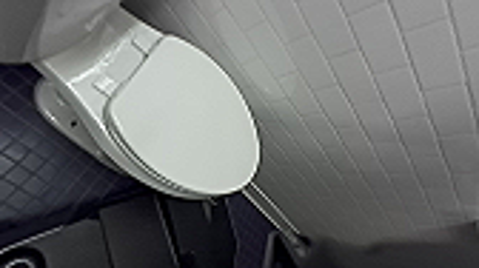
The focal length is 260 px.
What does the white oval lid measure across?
Close to 414mm.
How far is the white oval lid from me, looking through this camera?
The camera is 617mm from the white oval lid.
